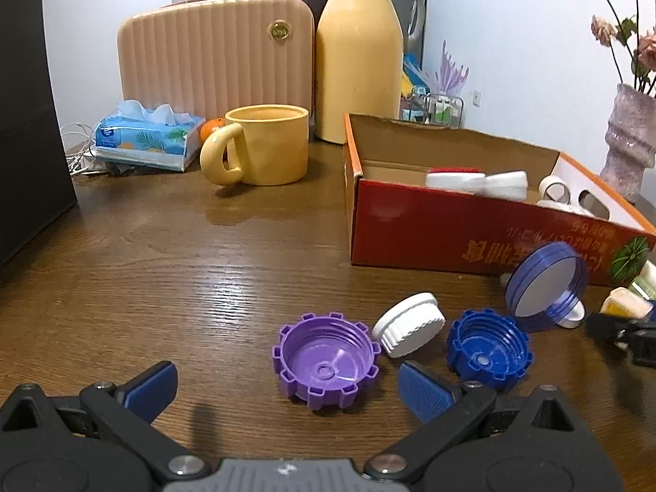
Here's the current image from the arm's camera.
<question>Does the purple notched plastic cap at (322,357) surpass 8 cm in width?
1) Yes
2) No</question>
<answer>2</answer>
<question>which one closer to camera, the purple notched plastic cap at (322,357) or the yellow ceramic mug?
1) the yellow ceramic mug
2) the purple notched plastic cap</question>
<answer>2</answer>
